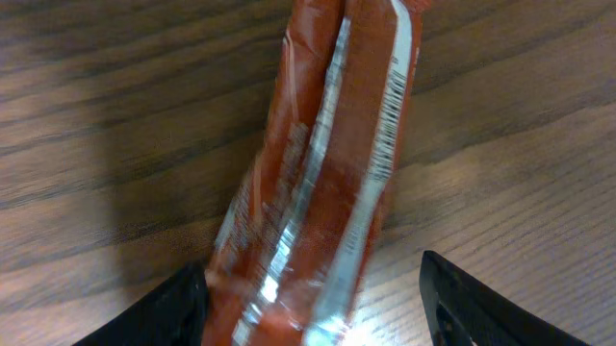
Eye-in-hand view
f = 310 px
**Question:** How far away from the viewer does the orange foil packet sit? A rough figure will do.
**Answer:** 90 millimetres

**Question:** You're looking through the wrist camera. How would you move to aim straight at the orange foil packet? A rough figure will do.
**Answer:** left 1 millimetre / up 18 millimetres

